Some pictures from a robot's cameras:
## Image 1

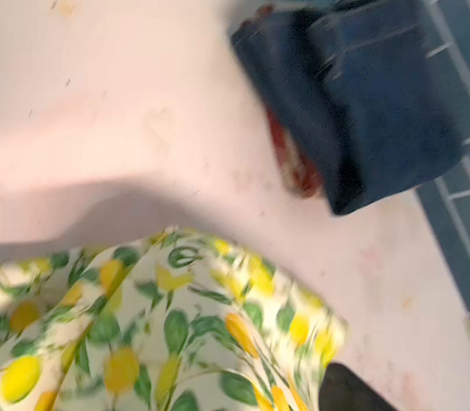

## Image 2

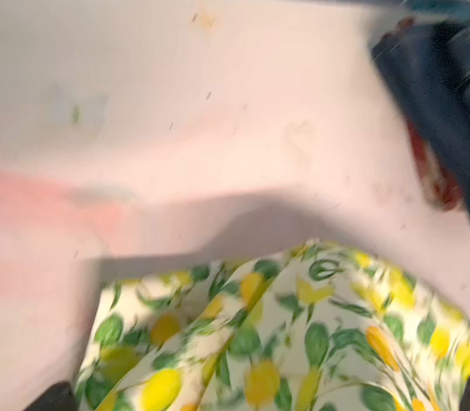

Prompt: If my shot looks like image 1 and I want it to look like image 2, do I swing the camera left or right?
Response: left

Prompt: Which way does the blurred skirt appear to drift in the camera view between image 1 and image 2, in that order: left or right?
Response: right

